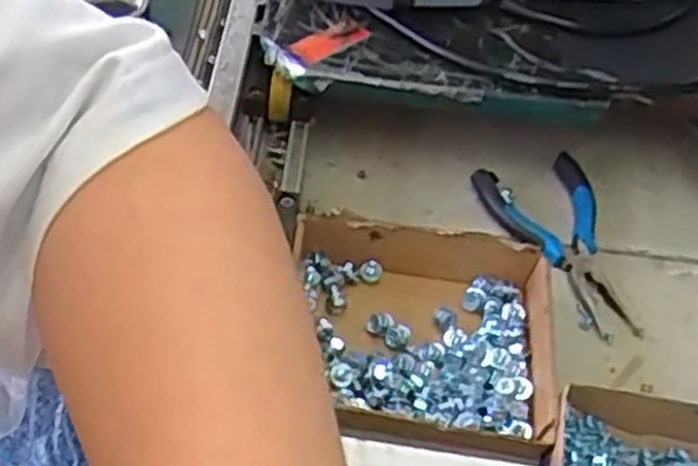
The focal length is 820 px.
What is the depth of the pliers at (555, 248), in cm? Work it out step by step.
Edges: (492, 172), (638, 338)
Real size across the line of sight ≈ 16.1 cm
Size in the image = √((638 − 492)² + (338 − 172)²) = 221 px
Distance = focal length × real size / size in the image = 820 × 16.1 / 221 = 59.7 cm
